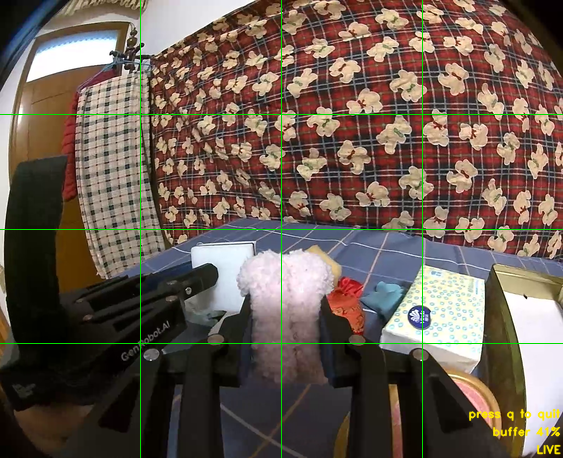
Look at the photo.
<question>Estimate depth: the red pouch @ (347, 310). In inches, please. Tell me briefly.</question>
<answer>Roughly 7.9 inches.</answer>
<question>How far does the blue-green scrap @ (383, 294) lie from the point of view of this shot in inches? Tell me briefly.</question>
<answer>Its depth is about 9.5 inches.</answer>
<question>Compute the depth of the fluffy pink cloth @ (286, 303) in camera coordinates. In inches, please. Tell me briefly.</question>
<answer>The depth is 4.2 inches.</answer>
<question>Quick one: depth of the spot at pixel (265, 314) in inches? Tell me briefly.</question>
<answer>The camera is 4.1 inches from the spot at pixel (265, 314).</answer>
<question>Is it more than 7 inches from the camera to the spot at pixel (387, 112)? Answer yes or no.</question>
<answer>Yes.</answer>
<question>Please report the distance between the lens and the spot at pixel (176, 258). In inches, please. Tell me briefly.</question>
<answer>Maybe 16.9 inches.</answer>
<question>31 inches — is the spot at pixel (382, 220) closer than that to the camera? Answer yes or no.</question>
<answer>Yes.</answer>
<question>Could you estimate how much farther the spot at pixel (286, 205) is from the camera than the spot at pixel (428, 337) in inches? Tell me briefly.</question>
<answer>I'd say 17.9 inches.</answer>
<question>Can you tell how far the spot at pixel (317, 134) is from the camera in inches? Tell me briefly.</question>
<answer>About 17.2 inches.</answer>
